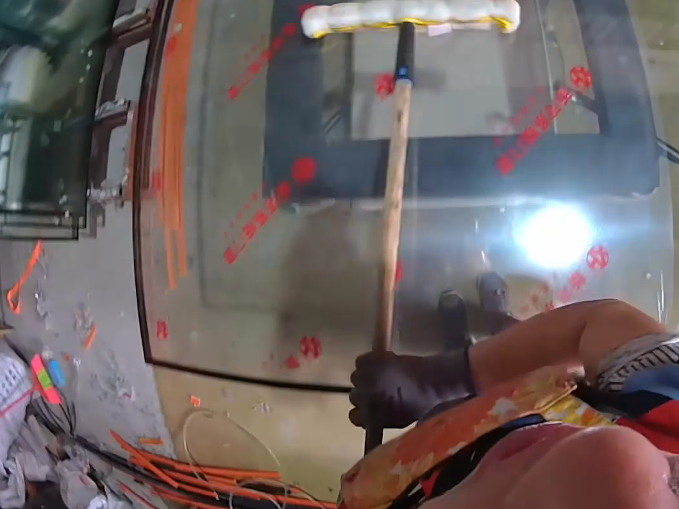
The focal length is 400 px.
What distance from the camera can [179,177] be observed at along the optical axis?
1522 millimetres

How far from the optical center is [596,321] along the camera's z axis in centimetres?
31.9

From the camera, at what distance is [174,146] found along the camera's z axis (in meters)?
1.525

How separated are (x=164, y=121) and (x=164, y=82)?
0.177 metres

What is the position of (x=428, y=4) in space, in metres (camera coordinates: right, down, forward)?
(0.132, -0.395, 0.521)

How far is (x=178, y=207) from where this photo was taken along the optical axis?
59.64 inches

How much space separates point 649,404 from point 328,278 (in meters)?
1.129

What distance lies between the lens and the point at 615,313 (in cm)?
30.4

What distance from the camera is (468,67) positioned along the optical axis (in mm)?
943

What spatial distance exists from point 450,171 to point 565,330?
1.195 feet

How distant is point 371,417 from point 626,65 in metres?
0.684

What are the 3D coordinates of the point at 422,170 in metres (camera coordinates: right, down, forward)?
(0.144, -0.144, 0.660)

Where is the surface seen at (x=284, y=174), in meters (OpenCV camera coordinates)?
(-0.096, -0.136, 0.669)

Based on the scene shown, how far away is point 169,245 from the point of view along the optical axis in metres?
1.524

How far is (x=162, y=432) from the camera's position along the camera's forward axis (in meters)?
1.604

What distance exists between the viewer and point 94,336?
1.726 m
